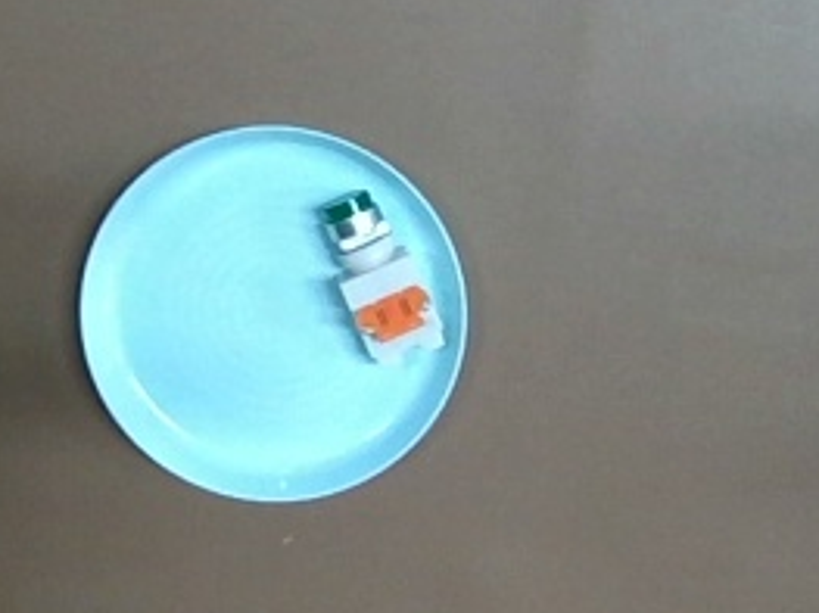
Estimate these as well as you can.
How wide must the gripper open to fit around the blue plate? Give it in centimeters.
Answer: 18.6cm.
Could you estimate how far the blue plate is from the camera? Give it in centimeters.
Answer: 59.2cm.
